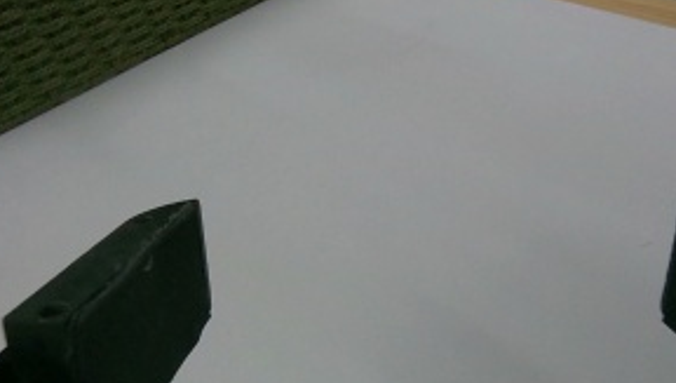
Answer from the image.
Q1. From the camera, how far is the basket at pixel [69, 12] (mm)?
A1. 402 mm

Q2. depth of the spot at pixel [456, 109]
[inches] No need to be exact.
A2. 14 in

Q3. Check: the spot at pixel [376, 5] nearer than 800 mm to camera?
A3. yes

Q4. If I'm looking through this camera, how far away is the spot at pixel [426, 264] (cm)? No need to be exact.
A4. 26 cm

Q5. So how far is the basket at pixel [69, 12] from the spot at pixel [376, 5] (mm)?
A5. 251 mm

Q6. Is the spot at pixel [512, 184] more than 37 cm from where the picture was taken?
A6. no

